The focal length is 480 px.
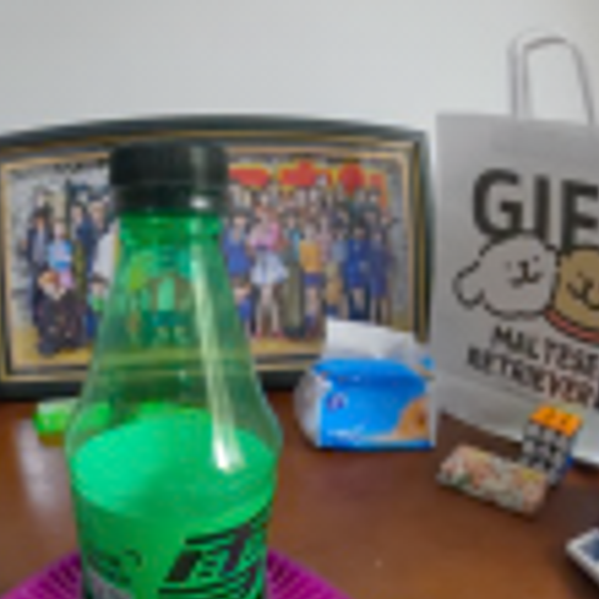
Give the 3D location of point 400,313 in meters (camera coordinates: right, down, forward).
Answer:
(0.143, 0.015, 0.660)

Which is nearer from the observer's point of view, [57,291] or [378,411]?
[378,411]

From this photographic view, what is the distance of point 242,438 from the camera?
0.321 feet

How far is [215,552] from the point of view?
0.093 metres

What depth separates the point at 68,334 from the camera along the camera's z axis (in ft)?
1.796

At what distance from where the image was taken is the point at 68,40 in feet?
1.802

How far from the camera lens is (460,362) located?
540 millimetres

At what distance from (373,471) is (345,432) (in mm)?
50

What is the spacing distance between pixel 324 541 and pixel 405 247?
17.27 inches

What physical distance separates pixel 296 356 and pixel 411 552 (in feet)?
1.110

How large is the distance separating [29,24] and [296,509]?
2.332ft

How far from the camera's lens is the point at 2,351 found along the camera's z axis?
51.8 centimetres

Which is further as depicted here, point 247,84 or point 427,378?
point 247,84

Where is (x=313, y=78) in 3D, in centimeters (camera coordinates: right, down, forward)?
(3.7, -32.3, 64.8)

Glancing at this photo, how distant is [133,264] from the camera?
0.323ft

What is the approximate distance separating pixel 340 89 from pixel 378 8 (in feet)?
0.589

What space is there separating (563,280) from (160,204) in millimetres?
472

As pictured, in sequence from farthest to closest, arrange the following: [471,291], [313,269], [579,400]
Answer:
1. [313,269]
2. [471,291]
3. [579,400]

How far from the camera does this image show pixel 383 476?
0.421 m

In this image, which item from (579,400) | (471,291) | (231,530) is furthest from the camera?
(471,291)

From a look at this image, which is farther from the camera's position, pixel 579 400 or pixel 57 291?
pixel 57 291

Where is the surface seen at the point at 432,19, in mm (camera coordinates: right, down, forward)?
(260, -477, 678)

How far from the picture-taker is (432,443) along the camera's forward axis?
1.555 feet
